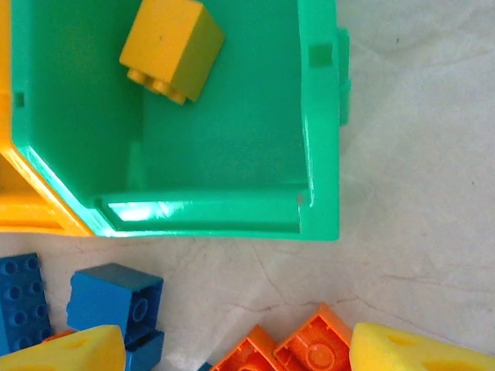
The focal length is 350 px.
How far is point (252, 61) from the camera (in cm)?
18.0
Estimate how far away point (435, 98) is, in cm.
15.4
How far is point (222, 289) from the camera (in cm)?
19.1
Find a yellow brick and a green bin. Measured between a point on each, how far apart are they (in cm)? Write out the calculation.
Yellow brick: at (171, 48), depth ≈ 15.9 cm
Green bin: at (323, 132), depth ≈ 10.0 cm
Difference across the image ≈ 7.5 cm
Depth difference = 15.9 − 10.0 = 5.9 cm
Straight-line distance = √(difference across the image² + depth difference²) = √(7.5² + 5.9²) = 9.5 cm
